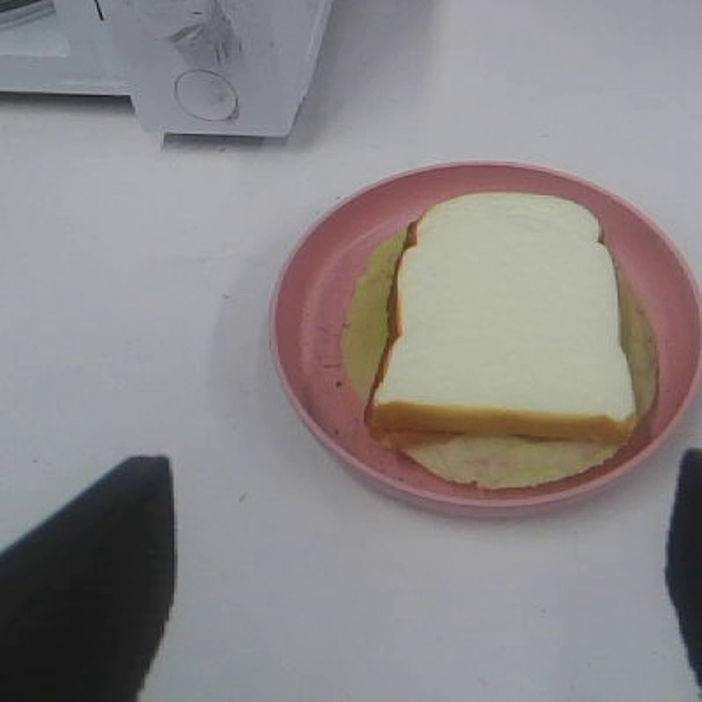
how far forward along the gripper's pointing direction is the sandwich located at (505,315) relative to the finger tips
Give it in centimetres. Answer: 26.5 cm
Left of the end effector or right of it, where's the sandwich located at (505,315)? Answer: Right
